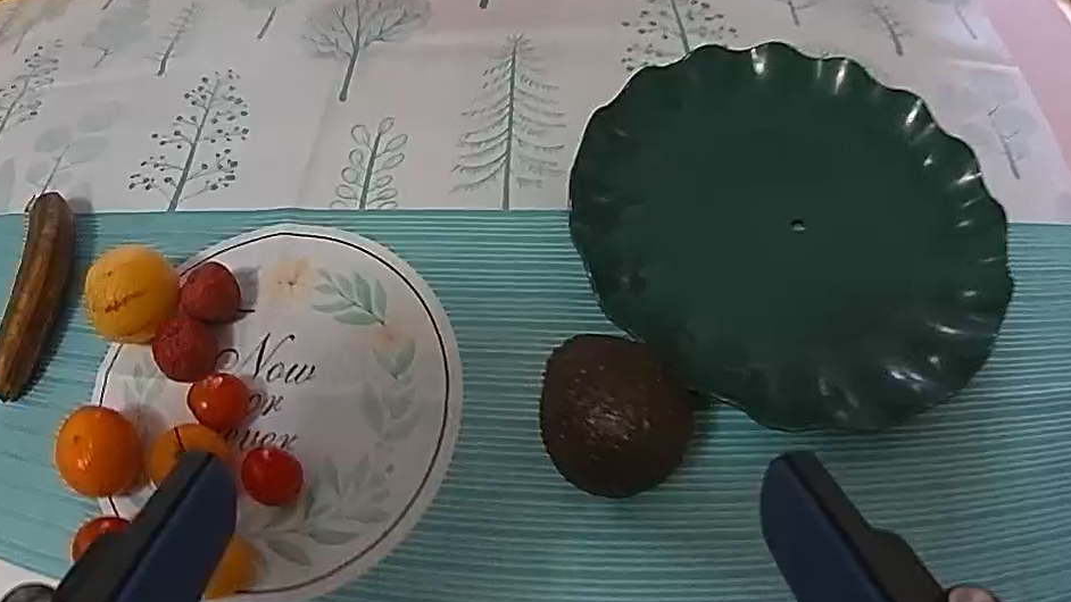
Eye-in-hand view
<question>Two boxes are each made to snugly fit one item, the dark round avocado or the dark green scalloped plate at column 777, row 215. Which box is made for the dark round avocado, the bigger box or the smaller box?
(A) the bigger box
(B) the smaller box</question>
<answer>(B) the smaller box</answer>
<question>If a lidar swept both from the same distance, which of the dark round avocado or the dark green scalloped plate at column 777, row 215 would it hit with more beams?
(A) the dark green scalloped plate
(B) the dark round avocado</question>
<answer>(A) the dark green scalloped plate</answer>
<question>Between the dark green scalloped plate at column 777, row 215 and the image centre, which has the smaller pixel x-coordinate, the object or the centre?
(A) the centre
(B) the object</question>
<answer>(A) the centre</answer>
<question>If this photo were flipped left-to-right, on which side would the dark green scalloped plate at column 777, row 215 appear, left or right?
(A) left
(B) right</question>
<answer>(A) left</answer>
